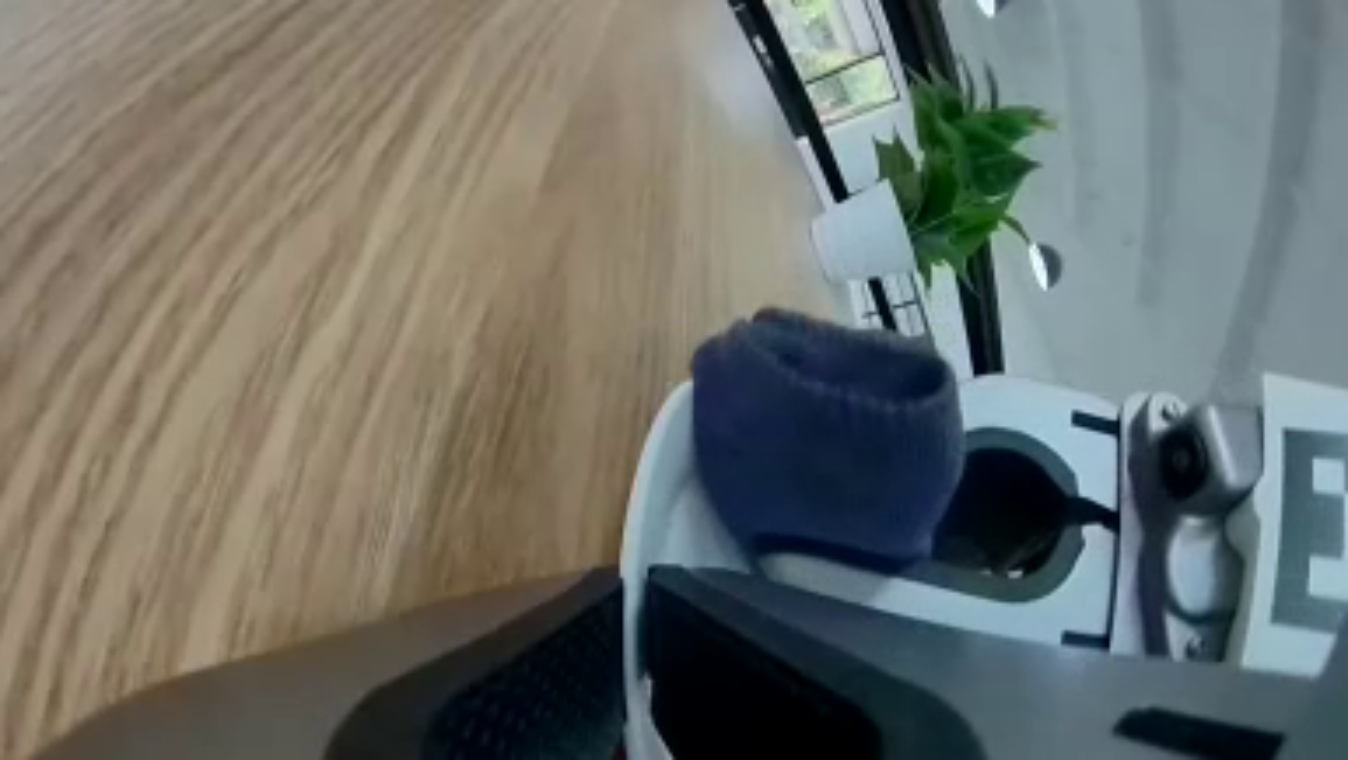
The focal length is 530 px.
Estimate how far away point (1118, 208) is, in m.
4.30
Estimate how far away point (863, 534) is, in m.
0.12
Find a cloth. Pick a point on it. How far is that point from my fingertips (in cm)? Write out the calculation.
Where the fingertips would meet: at (671, 562), depth ~ 11.0 cm
Cloth: at (828, 436), depth ~ 11.3 cm
Forward = object depth - fingertip depth = 11.3 - 11.0 = 0.3 cm
Right of the fingertips ~ 3.5 cm
Down from the fingertips ~ -2.7 cm
Total distance = sqrt(forward**2 + right**2 + down**2) = sqrt(0.3**2 + 3.5**2 + (-2.7)**2) = 4.4 cm
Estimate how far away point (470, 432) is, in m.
0.09
